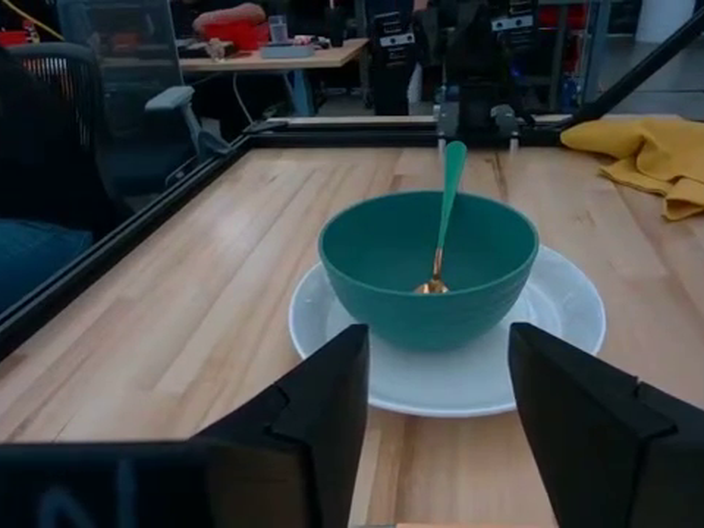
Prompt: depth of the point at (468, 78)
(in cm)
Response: The camera is 68.0 centimeters from the point at (468, 78).

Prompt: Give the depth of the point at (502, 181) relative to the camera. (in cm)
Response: Looks like 60.5 centimeters.

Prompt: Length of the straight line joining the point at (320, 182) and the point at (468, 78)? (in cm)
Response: 26.7 centimeters or so.

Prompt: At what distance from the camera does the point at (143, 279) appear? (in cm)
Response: Estimated at 46.0 centimeters.

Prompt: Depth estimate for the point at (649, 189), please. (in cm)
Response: Roughly 54.2 centimeters from the viewpoint.

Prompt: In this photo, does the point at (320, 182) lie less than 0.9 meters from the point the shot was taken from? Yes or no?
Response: Yes

